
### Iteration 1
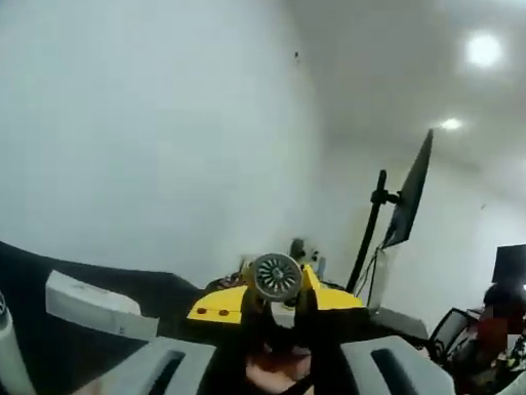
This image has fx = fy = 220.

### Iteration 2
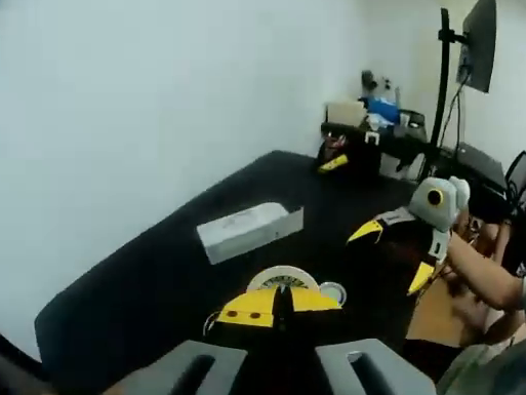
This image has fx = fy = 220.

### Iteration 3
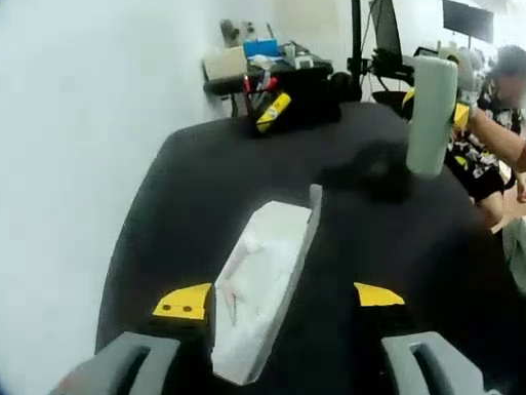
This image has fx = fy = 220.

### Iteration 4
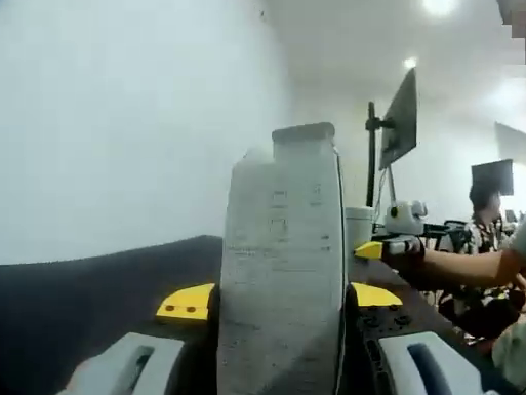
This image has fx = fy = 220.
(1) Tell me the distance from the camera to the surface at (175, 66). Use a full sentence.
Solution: From where the picture was taken, the surface at (175, 66) is about 56.7 centimeters away.
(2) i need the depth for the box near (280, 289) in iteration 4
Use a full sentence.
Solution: Looking through the camera, the box near (280, 289) in iteration 4 is about 9.4 centimeters away.
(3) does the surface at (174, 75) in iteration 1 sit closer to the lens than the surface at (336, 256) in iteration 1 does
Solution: Yep.
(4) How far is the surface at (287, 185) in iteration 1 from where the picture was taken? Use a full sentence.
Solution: The depth of the surface at (287, 185) in iteration 1 is 171.5 centimeters.
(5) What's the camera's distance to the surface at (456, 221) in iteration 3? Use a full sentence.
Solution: From where the picture was taken, the surface at (456, 221) in iteration 3 is about 24.9 centimeters away.
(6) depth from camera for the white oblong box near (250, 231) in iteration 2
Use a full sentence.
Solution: The estimated depth of the white oblong box near (250, 231) in iteration 2 from the camera is 46.1 centimeters.
